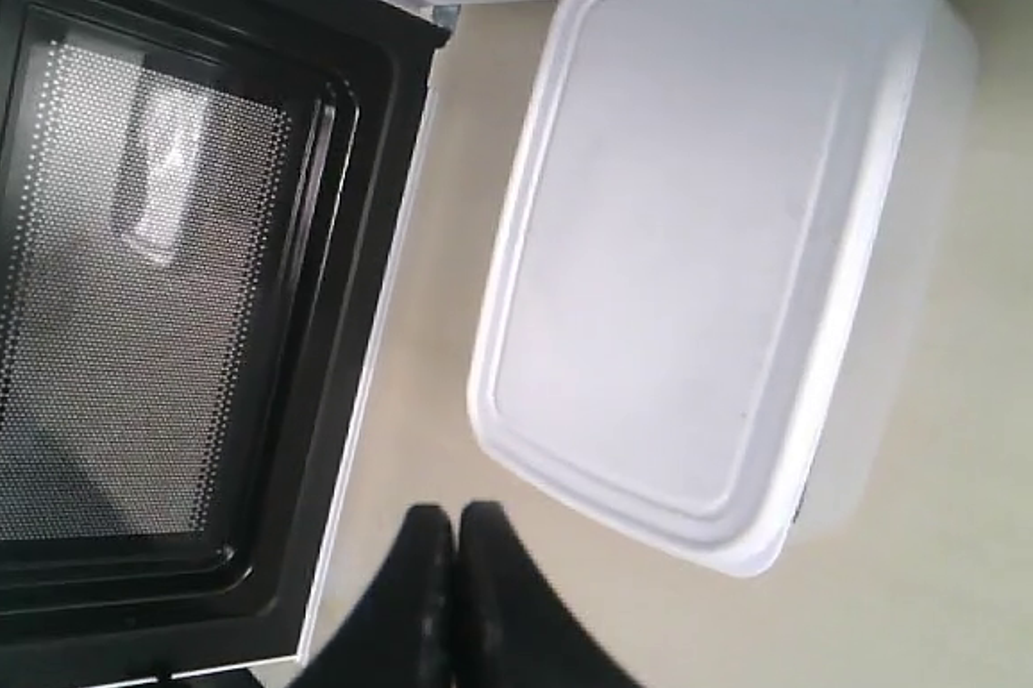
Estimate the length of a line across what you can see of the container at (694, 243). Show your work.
True size ≈ 14.4 cm
Opposite edges: (509, 182), (922, 282)
Size in the image = √((922 − 509)² + (282 − 182)²) = 425 px
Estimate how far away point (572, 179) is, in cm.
31.3
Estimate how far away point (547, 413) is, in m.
0.310
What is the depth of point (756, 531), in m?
0.244
